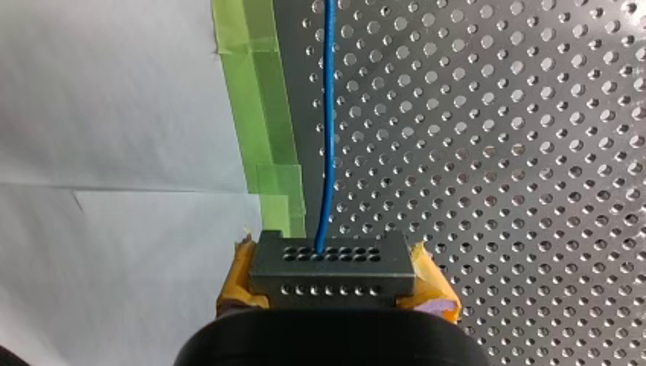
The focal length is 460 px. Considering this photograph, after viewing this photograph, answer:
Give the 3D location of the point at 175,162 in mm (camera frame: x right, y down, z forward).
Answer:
(-136, -30, 418)

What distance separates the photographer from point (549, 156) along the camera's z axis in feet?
1.13

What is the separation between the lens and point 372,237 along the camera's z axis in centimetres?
39.7

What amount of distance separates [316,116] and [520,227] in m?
0.19

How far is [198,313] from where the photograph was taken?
0.48 meters

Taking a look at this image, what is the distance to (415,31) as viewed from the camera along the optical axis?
337mm

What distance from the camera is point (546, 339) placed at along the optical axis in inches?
15.49

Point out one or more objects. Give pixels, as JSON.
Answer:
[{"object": "grey connector", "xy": [334, 260]}]

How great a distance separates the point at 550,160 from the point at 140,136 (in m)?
0.34

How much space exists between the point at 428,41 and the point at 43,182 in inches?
15.60

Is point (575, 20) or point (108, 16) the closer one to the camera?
point (575, 20)

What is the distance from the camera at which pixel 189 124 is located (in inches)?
15.79

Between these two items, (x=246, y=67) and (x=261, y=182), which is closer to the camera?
(x=246, y=67)

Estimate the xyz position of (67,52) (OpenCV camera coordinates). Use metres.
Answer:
(-0.227, -0.126, 0.406)

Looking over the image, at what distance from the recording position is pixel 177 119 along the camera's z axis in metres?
0.40

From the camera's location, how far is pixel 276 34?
359 millimetres

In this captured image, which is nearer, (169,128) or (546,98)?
(546,98)

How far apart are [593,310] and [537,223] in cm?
9.4
